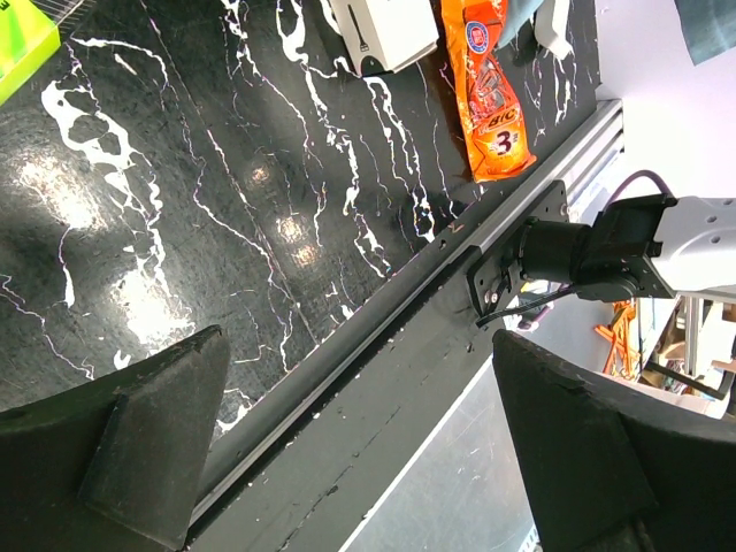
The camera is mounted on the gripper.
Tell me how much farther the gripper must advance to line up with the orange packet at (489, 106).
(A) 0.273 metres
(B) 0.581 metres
(A)
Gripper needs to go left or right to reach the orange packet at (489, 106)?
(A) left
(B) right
(B)
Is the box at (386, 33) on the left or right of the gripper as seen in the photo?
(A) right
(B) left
(A)
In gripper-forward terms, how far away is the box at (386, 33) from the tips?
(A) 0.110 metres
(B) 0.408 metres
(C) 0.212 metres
(C)
